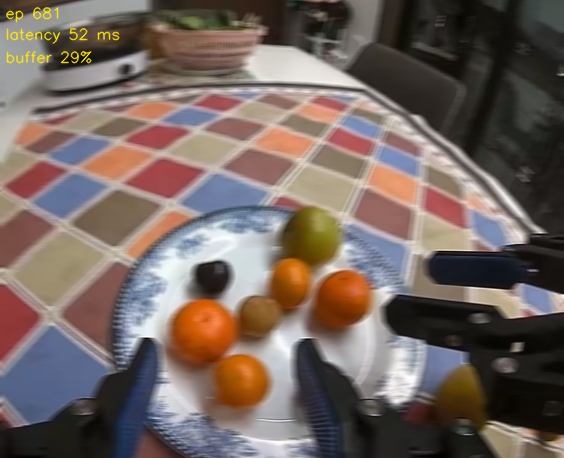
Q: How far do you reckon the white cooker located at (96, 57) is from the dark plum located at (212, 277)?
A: It comes to 0.587 m.
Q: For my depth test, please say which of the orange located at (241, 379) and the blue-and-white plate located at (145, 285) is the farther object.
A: The more distant is the blue-and-white plate.
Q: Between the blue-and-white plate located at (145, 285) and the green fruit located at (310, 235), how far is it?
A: Best guess: 0.123 m.
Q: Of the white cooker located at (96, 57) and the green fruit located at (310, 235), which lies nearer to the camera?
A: That would be the green fruit.
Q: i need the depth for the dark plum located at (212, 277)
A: Its depth is about 0.217 m.
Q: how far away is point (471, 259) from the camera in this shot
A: The camera is 0.149 m from point (471, 259).
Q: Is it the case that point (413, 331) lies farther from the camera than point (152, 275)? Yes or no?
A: no
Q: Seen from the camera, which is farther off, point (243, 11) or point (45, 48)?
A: Point (243, 11) is more distant.
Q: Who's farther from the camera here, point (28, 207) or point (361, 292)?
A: I think point (28, 207).
